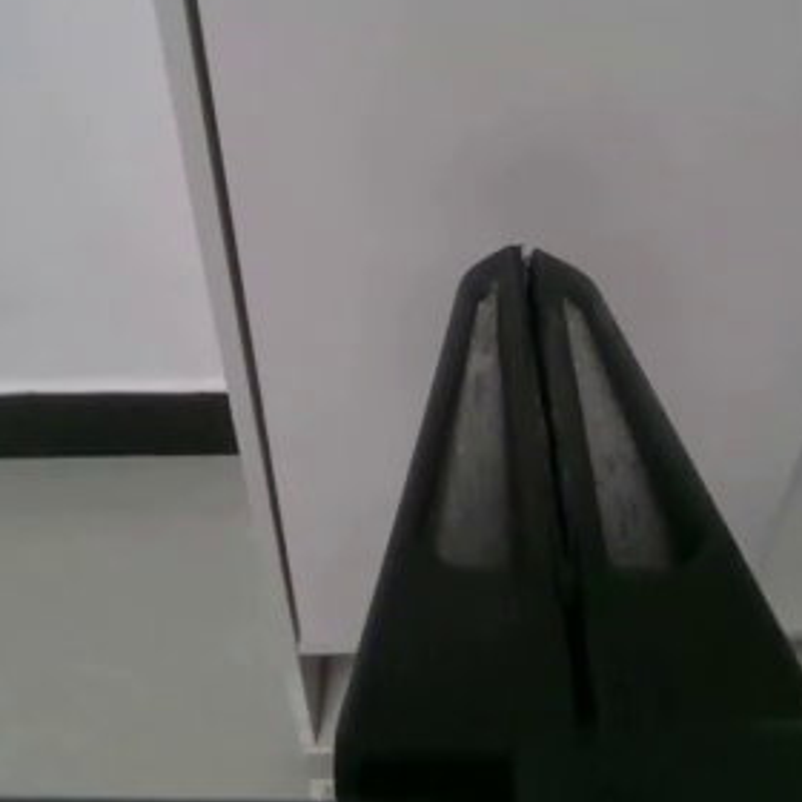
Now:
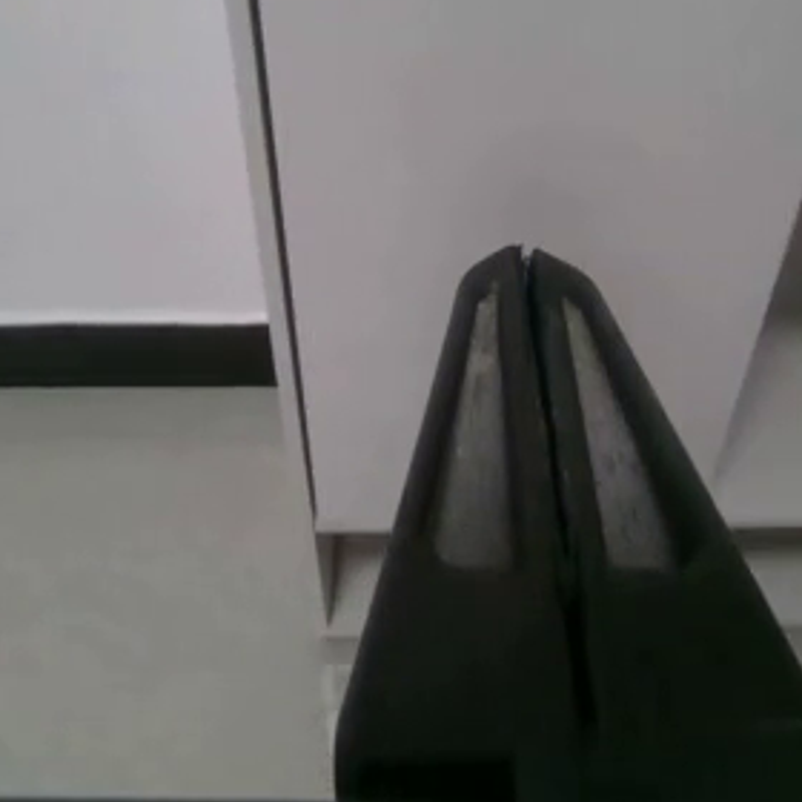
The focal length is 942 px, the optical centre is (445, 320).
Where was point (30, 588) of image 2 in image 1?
out of view
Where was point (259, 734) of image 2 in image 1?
out of view
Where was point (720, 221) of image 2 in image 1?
[760, 338]
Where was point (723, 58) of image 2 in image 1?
[770, 161]
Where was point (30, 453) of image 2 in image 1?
out of view
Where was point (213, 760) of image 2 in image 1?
out of view
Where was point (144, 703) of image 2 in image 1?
out of view
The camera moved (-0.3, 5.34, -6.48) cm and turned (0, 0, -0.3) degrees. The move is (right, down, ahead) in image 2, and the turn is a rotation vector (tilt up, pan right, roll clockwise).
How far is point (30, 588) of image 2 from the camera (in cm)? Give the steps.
In image 1: out of view, so can't triangulate
Depth by eye ≈ 69.9 cm
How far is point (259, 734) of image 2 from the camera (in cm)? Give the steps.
In image 1: out of view, so can't triangulate
Depth by eye ≈ 62.6 cm
